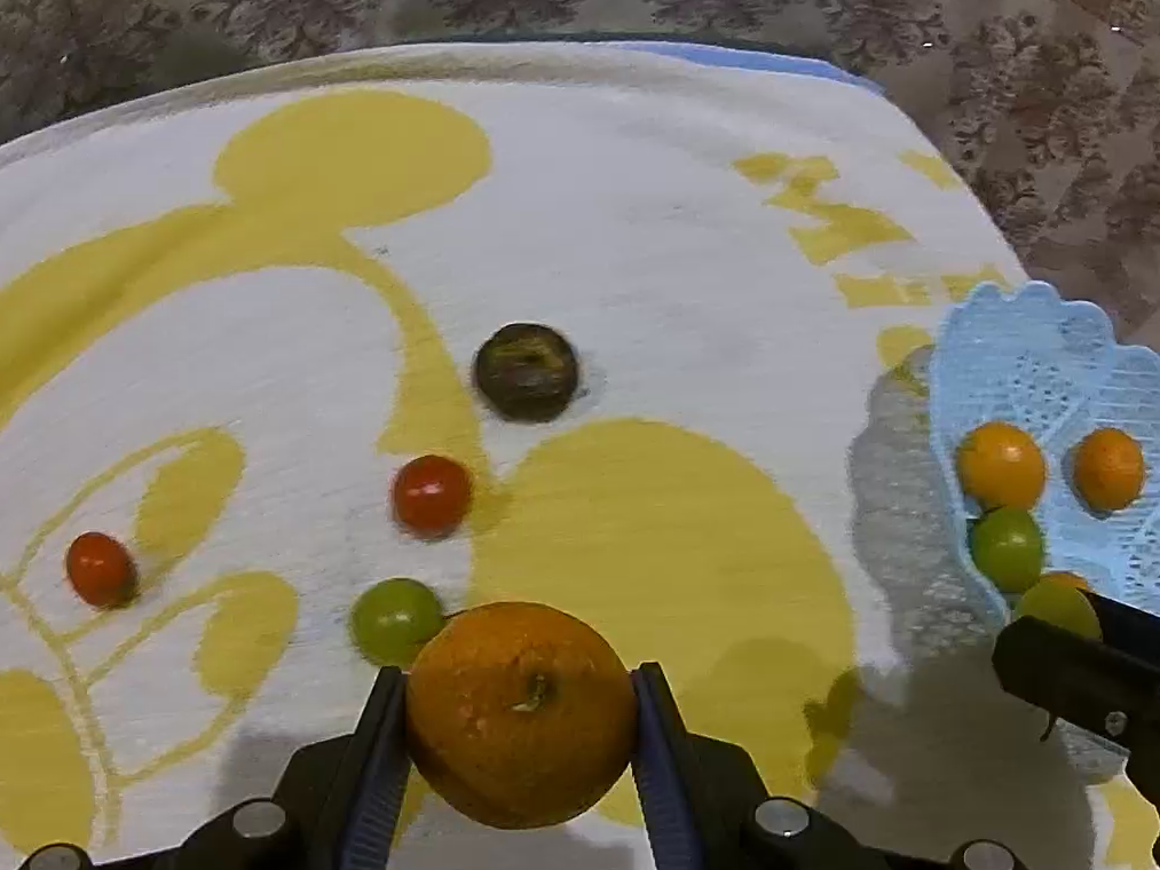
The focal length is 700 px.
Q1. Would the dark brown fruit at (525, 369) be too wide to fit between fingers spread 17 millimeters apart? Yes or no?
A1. Yes

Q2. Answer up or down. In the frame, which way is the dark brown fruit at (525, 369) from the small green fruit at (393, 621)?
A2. Up

